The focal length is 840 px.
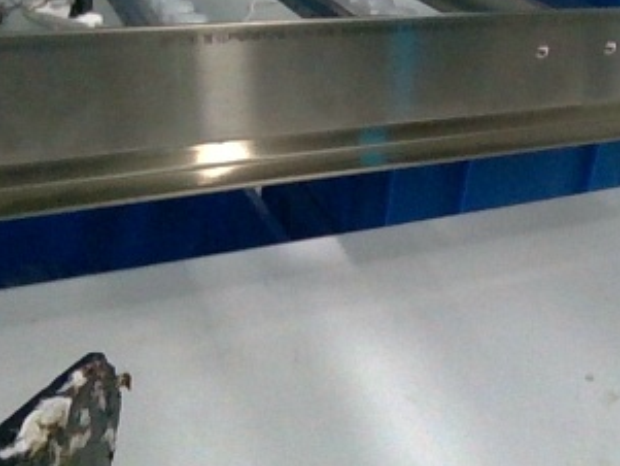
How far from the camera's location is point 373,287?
55.4 centimetres

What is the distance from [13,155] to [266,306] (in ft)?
0.581

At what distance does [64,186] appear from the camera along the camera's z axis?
0.456 meters

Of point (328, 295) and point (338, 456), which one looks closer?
point (338, 456)

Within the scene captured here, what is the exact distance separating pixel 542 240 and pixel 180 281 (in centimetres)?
26.9

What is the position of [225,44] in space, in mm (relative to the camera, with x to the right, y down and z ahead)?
(-44, -100, 442)

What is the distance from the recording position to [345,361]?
500 millimetres

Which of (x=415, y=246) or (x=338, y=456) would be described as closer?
(x=338, y=456)

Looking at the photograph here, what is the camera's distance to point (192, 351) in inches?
19.52

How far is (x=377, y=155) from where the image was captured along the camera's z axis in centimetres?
51.8

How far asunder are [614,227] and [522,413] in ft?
0.753

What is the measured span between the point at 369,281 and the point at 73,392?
473 millimetres

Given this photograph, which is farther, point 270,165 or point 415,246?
point 415,246

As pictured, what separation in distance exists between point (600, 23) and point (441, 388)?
0.257 m

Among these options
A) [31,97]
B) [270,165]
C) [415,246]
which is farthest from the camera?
[415,246]

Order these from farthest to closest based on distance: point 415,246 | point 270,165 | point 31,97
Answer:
point 415,246 → point 270,165 → point 31,97

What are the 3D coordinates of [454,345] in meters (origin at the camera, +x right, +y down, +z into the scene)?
(0.091, 0.070, 0.519)

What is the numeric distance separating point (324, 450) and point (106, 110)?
0.211 meters

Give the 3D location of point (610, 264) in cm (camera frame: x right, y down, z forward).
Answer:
(22.3, 2.4, 60.2)

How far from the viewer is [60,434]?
0.286 feet

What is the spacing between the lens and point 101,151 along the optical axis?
45.1cm

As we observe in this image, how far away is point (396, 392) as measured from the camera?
0.484m

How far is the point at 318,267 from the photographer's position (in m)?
0.566
